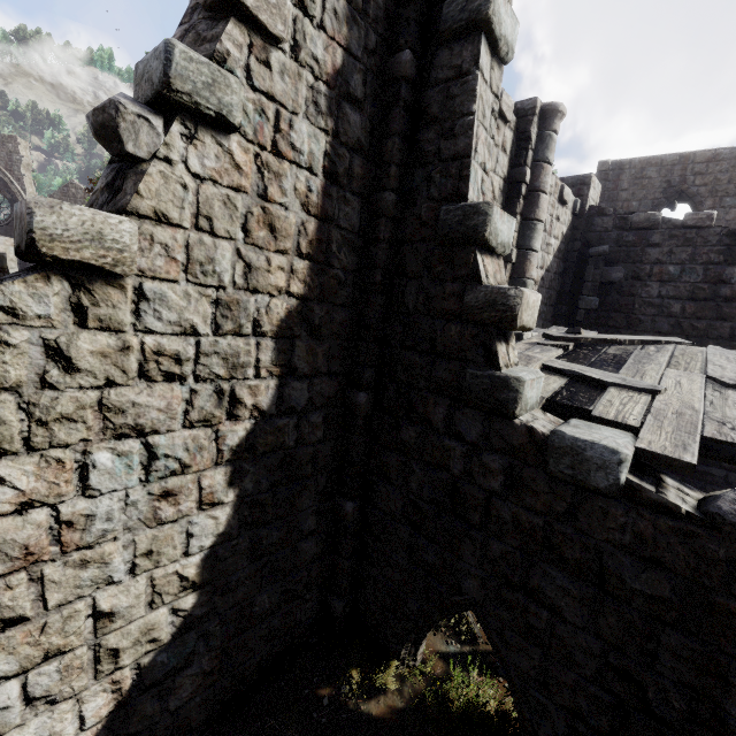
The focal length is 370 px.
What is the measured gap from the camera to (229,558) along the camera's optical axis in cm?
431

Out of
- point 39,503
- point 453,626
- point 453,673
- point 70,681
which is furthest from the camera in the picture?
point 453,626

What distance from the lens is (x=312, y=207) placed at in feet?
14.0

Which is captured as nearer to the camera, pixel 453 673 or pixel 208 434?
pixel 208 434

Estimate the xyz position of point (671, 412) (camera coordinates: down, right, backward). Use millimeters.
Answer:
(518, 3548, -4309)

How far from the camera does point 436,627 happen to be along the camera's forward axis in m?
6.06

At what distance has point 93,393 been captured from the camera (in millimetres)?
2998

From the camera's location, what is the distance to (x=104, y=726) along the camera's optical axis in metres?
3.58

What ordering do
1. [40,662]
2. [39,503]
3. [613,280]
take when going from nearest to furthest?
[39,503] → [40,662] → [613,280]

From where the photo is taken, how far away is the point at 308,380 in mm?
4707

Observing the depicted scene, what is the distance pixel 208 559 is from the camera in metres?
4.11

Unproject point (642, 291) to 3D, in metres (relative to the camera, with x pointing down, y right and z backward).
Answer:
(-2.22, 7.95, -10.66)

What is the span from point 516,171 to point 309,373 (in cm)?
654

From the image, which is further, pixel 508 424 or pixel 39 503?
pixel 508 424

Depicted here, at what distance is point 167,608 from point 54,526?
158cm

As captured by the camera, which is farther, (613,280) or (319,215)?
(613,280)

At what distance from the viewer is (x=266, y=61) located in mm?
3539

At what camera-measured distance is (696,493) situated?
11.4ft

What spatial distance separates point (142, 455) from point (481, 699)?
527cm

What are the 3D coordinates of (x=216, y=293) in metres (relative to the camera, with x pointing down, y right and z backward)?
(-0.73, -1.48, -3.60)

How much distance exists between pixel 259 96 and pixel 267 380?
9.35 ft

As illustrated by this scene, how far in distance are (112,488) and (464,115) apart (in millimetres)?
5395

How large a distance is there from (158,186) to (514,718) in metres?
6.92
